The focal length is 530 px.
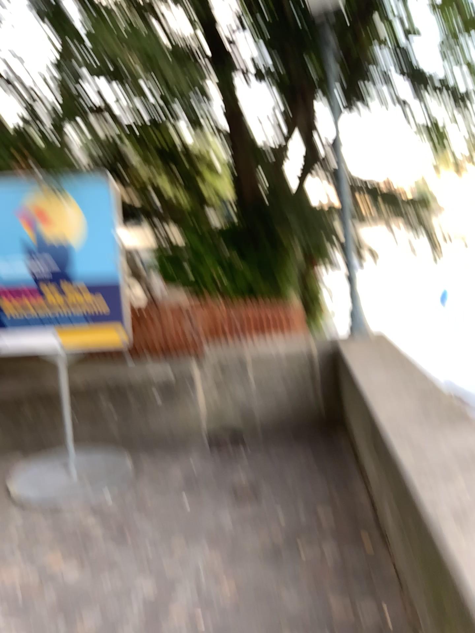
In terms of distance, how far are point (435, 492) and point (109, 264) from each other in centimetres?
294

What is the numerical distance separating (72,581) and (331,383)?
2.50 meters

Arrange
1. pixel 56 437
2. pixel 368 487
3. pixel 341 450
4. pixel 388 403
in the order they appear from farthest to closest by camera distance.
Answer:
1. pixel 56 437
2. pixel 341 450
3. pixel 368 487
4. pixel 388 403

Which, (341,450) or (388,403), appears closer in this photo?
(388,403)

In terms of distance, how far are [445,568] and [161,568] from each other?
5.74 feet

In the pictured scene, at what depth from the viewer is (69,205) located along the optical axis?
155 inches

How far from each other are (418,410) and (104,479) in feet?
8.16

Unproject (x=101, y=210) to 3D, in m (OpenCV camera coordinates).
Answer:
(-1.01, -0.77, 3.92)

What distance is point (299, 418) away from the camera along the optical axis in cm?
458

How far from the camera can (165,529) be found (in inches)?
124

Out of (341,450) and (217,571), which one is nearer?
(217,571)

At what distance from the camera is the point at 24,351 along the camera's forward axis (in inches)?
157

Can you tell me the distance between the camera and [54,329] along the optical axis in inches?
160

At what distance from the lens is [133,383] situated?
181 inches

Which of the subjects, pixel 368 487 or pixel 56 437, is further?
pixel 56 437

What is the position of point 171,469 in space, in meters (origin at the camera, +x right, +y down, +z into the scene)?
(-0.51, 1.18, 4.03)

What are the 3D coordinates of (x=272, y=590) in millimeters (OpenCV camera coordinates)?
(156, 1278, 2453)

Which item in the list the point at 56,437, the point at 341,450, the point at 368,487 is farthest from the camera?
the point at 56,437

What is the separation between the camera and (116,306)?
160 inches

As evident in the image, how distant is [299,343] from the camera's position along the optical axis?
4527 millimetres

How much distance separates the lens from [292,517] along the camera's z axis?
10.1ft

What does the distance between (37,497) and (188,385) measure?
147 cm

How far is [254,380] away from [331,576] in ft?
7.17
